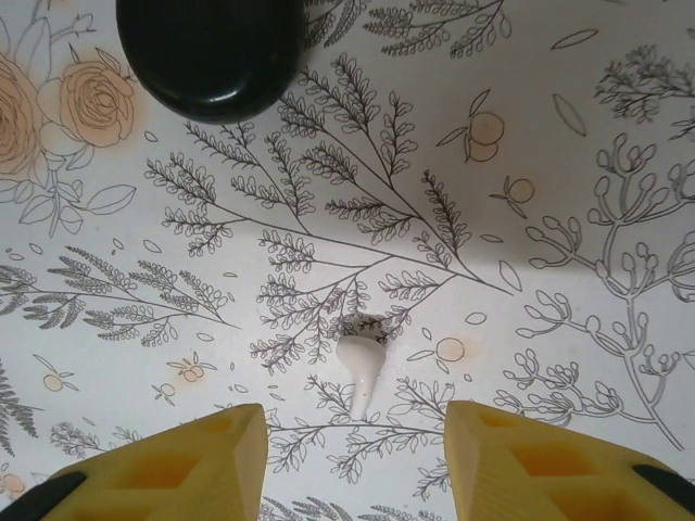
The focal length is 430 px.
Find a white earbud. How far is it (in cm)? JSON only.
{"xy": [362, 364], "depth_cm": 14.2}
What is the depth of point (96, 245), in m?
0.150
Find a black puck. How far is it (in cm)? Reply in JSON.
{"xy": [212, 54], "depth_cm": 10.6}
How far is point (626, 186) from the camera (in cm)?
11.6
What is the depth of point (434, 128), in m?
0.120
